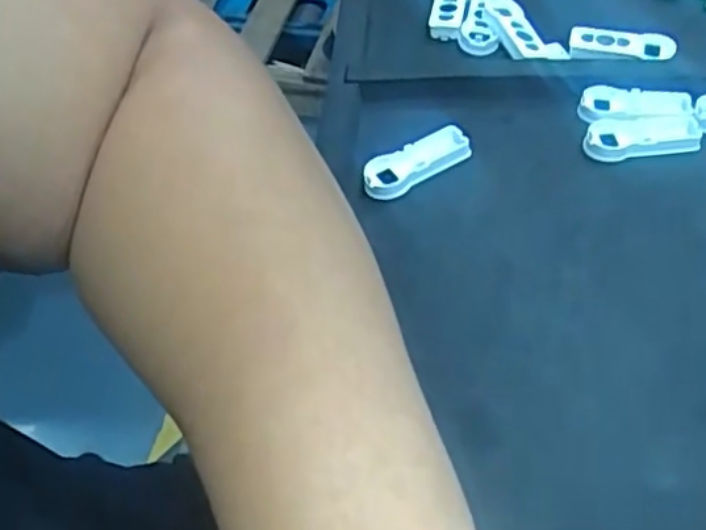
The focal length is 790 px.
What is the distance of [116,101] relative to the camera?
273 mm

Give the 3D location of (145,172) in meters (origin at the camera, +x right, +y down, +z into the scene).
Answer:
(-0.067, -0.030, 0.260)

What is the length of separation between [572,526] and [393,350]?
3.50 inches

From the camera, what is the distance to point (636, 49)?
0.44m

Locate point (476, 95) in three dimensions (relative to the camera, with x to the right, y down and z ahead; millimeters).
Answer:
(66, -91, 422)

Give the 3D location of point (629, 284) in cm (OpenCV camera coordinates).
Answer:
(12.0, 0.9, 34.3)

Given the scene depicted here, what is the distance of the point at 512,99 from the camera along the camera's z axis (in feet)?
1.37

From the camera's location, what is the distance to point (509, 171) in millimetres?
397

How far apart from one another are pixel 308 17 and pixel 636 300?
55.07 inches

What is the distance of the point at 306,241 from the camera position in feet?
0.86

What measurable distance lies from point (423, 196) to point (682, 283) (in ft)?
0.42

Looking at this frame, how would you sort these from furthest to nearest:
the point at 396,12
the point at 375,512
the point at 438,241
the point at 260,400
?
the point at 396,12, the point at 438,241, the point at 260,400, the point at 375,512

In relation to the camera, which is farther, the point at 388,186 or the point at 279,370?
the point at 388,186

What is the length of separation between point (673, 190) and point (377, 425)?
8.81 inches

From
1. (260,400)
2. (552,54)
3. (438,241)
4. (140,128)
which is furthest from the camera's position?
(552,54)

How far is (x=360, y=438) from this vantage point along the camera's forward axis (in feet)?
0.73

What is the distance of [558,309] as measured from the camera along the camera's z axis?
0.34 meters

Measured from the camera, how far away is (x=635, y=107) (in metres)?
0.41

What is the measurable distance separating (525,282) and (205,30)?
0.17m

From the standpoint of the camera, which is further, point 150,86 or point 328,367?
point 150,86

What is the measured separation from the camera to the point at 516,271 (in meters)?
0.36

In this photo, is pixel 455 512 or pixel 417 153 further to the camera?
pixel 417 153

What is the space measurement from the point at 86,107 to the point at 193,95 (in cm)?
3.5
